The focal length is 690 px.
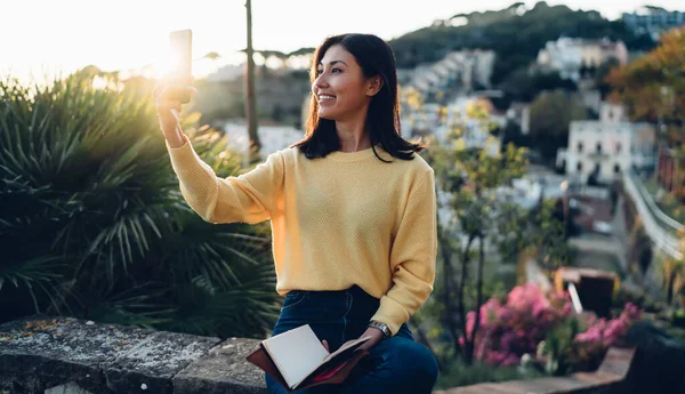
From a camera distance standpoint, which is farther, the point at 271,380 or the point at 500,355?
the point at 500,355

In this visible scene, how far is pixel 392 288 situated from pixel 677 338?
468 centimetres

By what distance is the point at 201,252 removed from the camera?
3594 millimetres

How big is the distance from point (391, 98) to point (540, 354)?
4254 millimetres

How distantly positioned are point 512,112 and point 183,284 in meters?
65.2

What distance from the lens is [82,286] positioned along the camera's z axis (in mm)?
3318

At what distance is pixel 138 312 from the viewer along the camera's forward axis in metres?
3.39

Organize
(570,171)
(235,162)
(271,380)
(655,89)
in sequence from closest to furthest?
(271,380)
(235,162)
(655,89)
(570,171)

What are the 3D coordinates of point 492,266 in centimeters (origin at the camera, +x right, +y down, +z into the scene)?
(363, 169, 1659)

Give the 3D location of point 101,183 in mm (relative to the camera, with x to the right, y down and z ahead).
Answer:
(-1200, -68, 3408)

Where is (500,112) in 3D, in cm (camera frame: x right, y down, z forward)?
(1550, -828, 6725)

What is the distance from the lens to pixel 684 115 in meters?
15.4

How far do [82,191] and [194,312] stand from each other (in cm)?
84

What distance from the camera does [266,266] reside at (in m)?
3.81

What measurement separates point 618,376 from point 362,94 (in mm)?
3833

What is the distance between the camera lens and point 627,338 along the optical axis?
19.3 feet

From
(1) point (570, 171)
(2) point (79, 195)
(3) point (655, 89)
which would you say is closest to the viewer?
(2) point (79, 195)

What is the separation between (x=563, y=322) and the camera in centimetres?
654

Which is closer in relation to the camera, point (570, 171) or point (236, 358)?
point (236, 358)

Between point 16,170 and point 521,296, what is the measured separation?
211 inches

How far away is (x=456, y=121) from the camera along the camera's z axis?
21.9 ft

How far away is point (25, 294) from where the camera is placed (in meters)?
3.17

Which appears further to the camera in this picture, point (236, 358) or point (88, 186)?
point (88, 186)
